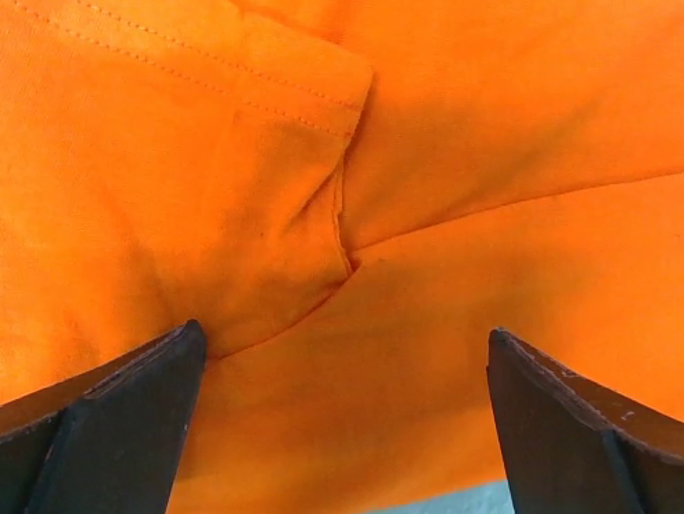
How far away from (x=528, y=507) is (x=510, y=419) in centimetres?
2.1

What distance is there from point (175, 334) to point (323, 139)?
2.47 inches

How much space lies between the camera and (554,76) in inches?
6.11

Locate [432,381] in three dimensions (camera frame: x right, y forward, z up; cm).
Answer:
(2.8, 16.4, -3.8)

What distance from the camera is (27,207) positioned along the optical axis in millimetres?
138

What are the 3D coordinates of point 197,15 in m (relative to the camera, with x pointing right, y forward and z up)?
(-0.035, 0.135, 0.059)

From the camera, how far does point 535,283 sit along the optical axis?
16.7cm

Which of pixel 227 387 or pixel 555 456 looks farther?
pixel 227 387

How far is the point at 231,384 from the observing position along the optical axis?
0.512ft

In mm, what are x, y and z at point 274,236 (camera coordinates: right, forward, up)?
(-18, 148, 5)

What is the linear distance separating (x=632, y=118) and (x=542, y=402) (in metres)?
0.108

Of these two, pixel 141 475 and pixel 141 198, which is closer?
pixel 141 475

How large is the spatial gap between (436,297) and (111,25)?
0.366ft

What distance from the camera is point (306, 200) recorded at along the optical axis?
0.148 m

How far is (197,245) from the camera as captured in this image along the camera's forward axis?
146 mm

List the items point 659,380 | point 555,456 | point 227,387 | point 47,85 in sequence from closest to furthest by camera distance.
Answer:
point 555,456
point 47,85
point 227,387
point 659,380

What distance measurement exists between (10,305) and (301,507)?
0.323ft

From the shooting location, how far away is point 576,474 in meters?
0.084

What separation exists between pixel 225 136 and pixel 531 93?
0.285 ft

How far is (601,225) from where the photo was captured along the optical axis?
16.8 cm

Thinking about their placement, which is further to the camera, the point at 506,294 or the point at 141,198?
the point at 506,294

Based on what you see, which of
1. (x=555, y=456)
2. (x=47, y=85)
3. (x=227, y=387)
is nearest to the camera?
(x=555, y=456)

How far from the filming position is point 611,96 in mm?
161
